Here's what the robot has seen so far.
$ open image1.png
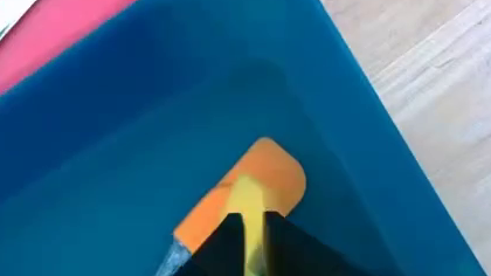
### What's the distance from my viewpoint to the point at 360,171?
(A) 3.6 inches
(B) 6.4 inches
(B)

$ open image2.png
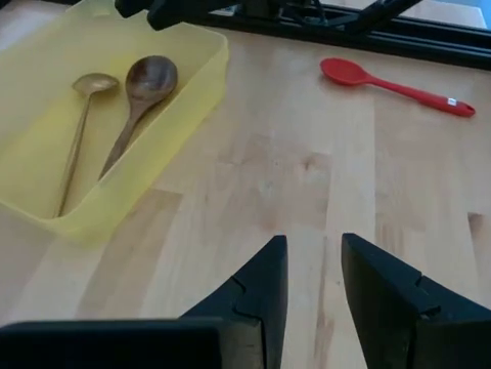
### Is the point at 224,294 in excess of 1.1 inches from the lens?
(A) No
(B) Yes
(B)

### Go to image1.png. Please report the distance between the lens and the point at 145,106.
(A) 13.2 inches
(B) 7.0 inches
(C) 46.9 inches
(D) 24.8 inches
(B)

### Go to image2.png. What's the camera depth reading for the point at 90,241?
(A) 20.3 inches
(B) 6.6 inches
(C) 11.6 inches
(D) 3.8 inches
(C)

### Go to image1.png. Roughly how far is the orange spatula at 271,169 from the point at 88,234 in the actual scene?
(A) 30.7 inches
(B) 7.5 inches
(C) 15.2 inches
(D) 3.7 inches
(D)

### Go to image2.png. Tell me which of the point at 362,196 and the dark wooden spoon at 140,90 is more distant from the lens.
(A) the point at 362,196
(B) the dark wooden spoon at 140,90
(B)

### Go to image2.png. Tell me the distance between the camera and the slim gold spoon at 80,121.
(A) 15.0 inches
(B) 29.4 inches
(A)

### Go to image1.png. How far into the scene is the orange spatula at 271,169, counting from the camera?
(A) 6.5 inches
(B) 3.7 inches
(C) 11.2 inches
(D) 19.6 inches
(A)

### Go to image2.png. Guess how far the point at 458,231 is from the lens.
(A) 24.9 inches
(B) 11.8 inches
(B)

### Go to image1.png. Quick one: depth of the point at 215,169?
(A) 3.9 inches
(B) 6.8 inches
(B)

